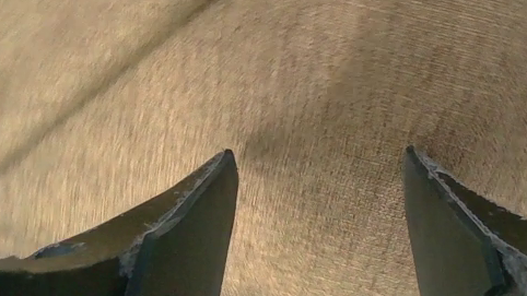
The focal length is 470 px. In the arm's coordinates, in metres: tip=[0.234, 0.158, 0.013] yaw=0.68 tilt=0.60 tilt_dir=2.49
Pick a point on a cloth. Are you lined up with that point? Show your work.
Cloth: at (312, 6)
Where the gripper would land, going straight down: (324, 151)
Error right in the picture ≈ -0.003 m
Error up in the picture ≈ 0.047 m
Picture right, in the arm's axes = (cos(yaw), sin(yaw)) = (cos(0.68), sin(0.68)) = (0.778, 0.629)
Picture up, in the arm's axes = (-sin(yaw), cos(yaw)) = (-0.629, 0.778)
Move = error right × picture right + error up × picture up = -0.003 × (0.778, 0.629) + 0.047 × (-0.629, 0.778) = (-0.032, 0.035) m
New position = tip + move = (0.234, 0.158) + (-0.032, 0.035) = (0.202, 0.193) m
Length of the move = √((-0.032)² + 0.035²) = 0.047 m
Lined up (within 0.02 m)? 0.047 ≥ 0.02, so no
